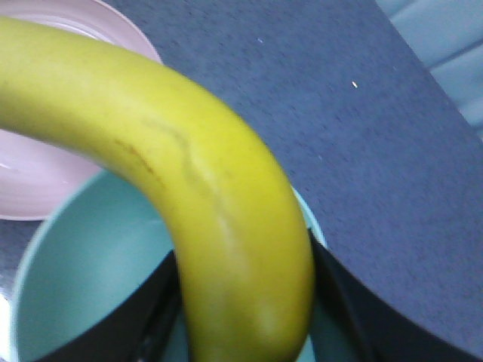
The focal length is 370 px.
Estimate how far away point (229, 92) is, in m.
0.39
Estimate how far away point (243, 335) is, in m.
0.09
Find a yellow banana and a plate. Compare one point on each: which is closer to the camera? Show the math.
Yellow banana: pixel (79, 93), depth ≈ 9.2 cm
Plate: pixel (41, 173), depth ≈ 29.4 cm
Depths: 9.2 < 29.4
Closer to the camera: yellow banana
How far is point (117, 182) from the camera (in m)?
0.24
